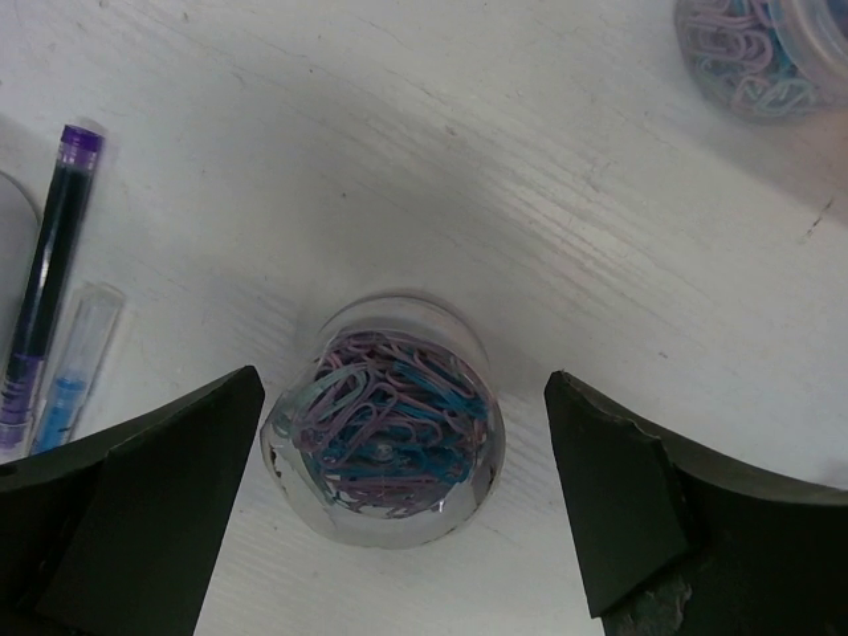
[request] Are you pointing at the marker seen at (81, 146) closely enough that the miss is under 1.9 inches?
A) Yes B) No
[reply] B
[request] What is the depth gap between the gripper fingertips and the marker seen at (81, 146), along the approach direction only?
A) 0.2 inches B) 0.5 inches C) 2.2 inches D) 1.1 inches
[reply] C
[request] How close are the fingertips to the paper-clip jar seen at (384, 437), distance-wise?
A) 0.2 inches B) 0.9 inches C) 0.4 inches D) 1.9 inches
[reply] B
